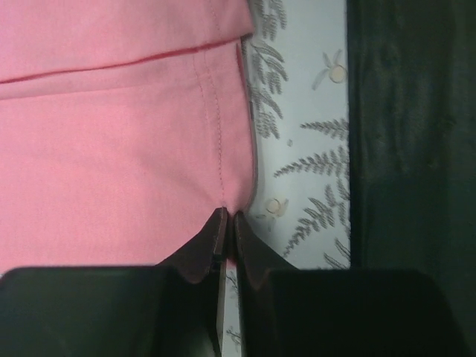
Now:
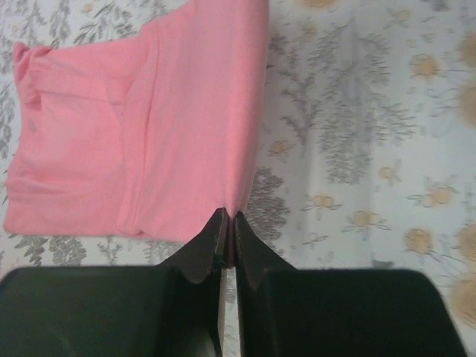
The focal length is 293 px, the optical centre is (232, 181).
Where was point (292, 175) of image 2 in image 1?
out of view
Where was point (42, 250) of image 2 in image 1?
out of view
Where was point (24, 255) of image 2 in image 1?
out of view
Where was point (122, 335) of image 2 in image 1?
on the gripper
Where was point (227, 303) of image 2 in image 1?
moved
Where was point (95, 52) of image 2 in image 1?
out of view
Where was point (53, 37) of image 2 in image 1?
out of view
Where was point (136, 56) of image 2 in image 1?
out of view
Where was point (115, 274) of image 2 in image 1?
on the gripper
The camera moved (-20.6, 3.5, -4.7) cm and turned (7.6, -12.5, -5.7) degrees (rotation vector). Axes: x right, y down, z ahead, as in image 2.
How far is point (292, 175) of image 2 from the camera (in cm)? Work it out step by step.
In image 1: out of view, so can't triangulate
Depth by eye ~ 26.1 cm
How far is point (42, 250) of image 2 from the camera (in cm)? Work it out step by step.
In image 1: out of view, so can't triangulate
Depth by eye ~ 35.7 cm
